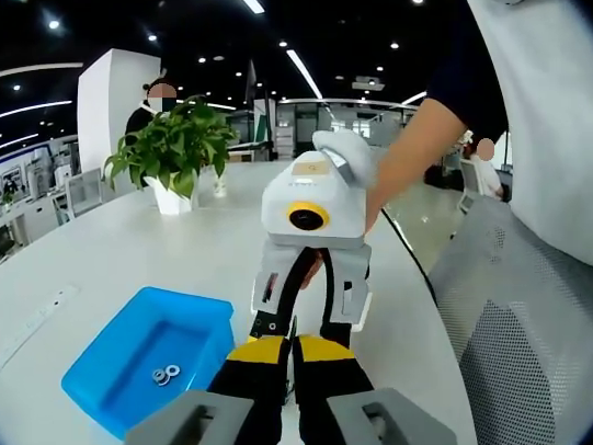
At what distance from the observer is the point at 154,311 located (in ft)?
0.733

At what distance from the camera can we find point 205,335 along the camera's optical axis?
0.736 feet

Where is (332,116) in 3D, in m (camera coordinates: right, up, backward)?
(0.927, 2.678, -5.390)

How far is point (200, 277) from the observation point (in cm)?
33.6

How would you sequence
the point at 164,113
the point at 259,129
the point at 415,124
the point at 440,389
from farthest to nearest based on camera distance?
the point at 259,129, the point at 164,113, the point at 415,124, the point at 440,389

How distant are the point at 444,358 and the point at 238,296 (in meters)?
0.272

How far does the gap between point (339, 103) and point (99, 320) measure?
240.12 inches

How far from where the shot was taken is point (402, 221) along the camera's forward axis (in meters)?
2.733

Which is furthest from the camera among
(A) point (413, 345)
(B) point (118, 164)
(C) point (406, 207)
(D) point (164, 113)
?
(C) point (406, 207)

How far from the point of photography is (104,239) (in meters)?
0.464

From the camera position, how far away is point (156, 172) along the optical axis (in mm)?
481

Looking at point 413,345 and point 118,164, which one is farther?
point 118,164

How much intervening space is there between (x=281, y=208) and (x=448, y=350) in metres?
0.239

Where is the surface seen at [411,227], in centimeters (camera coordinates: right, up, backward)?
(139.7, -4.8, -256.8)

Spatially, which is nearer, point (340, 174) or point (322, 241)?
point (340, 174)

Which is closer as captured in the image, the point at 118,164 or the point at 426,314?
the point at 426,314

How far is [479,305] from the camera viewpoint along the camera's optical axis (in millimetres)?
215

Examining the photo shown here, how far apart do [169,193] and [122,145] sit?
224mm

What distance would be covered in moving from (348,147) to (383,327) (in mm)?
206

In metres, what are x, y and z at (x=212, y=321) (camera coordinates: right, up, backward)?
(-0.089, -0.104, -0.217)

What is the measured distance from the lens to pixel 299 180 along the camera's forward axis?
0.143m

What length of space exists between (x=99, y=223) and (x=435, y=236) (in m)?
2.856

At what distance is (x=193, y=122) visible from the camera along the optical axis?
553 mm
